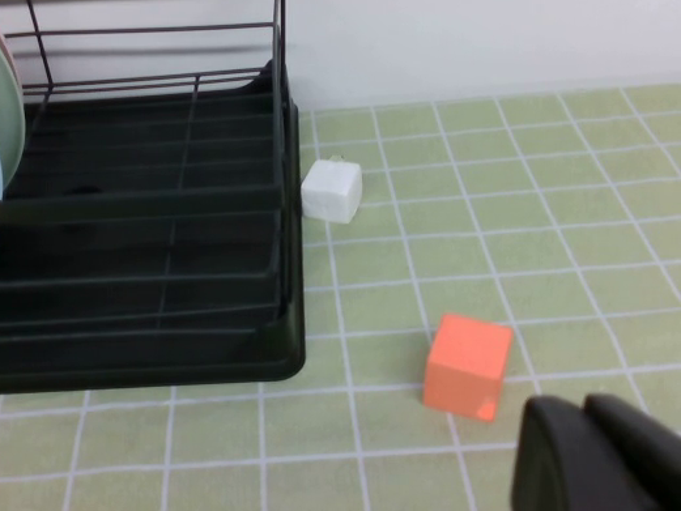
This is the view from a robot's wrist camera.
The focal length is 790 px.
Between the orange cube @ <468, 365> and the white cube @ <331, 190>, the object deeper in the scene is the white cube.
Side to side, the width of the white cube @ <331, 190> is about 4.5cm.
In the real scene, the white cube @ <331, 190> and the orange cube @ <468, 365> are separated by 19.2cm, point to point.
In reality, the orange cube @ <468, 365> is 3.8cm wide.
